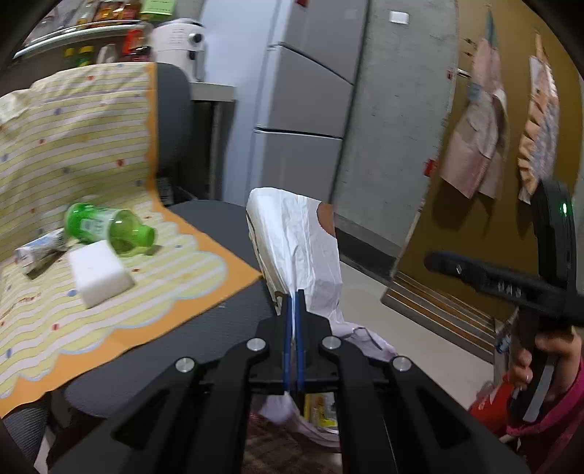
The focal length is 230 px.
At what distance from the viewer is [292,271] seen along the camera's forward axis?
0.13 m

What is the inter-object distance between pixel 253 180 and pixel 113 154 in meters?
0.42

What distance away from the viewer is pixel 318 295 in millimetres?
138

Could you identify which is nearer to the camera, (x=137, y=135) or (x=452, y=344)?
(x=137, y=135)

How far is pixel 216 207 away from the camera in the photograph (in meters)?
0.43

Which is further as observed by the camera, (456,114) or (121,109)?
(456,114)

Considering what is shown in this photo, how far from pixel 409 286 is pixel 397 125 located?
2.599 feet

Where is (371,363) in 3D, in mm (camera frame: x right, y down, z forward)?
(30, 44, 73)

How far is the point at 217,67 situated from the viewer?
22.86 inches

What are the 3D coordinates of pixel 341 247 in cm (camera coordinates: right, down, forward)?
(27.7, 0.7, 123.1)

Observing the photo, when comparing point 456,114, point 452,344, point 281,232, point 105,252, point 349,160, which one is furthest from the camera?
point 349,160

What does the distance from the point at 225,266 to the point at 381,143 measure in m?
0.95

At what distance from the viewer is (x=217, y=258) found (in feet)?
0.97

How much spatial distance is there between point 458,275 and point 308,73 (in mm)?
710

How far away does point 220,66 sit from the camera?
572 mm

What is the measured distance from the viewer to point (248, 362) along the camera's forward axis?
0.07 metres

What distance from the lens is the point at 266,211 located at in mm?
161

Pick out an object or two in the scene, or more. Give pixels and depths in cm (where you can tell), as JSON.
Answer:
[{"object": "green plastic bottle", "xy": [106, 228], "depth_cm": 24.4}, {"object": "white paper bag", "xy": [292, 237], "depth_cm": 15.2}, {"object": "small crumpled packet", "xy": [39, 248]}, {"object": "yellow striped cloth", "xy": [91, 284]}, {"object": "chair seat", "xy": [204, 332], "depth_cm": 19.6}]
